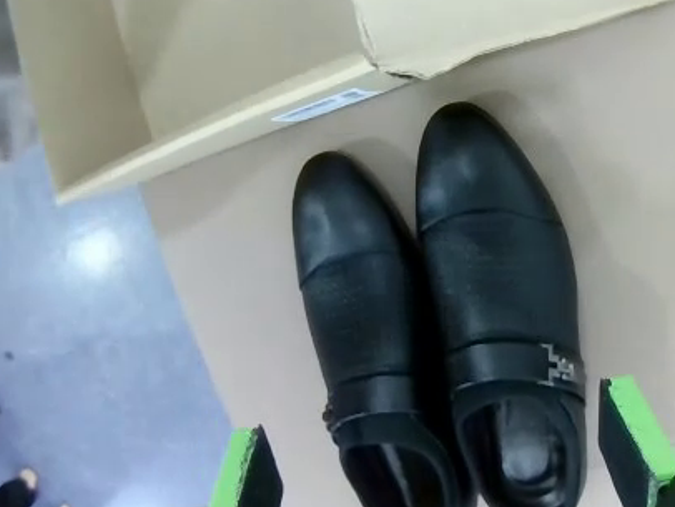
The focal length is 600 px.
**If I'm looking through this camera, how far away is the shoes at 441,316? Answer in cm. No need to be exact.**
35 cm

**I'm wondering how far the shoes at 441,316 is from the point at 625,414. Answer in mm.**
230 mm

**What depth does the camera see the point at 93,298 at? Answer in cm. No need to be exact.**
171 cm

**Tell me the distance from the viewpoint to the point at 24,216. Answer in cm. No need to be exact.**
173 cm

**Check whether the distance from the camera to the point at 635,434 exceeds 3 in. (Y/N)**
Y

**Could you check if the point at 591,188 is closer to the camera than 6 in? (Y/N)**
N

